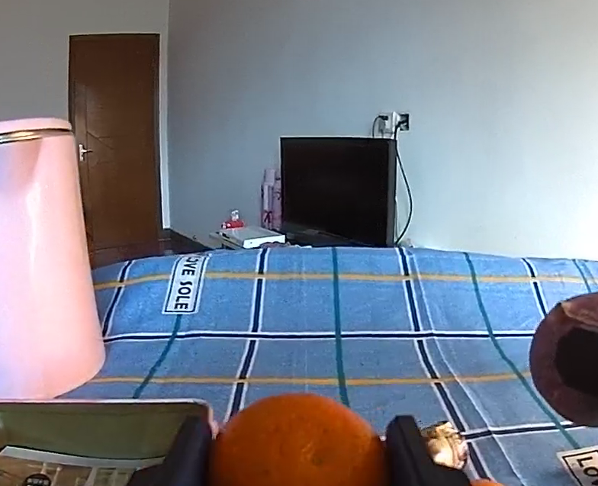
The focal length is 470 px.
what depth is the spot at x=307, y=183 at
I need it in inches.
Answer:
It's roughly 85.0 inches from the lens.
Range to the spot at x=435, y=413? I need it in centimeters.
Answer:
Estimated at 30.3 centimeters.
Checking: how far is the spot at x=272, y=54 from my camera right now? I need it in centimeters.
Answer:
262.6 centimeters from the camera.
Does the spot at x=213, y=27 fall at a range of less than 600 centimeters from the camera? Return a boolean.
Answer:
True
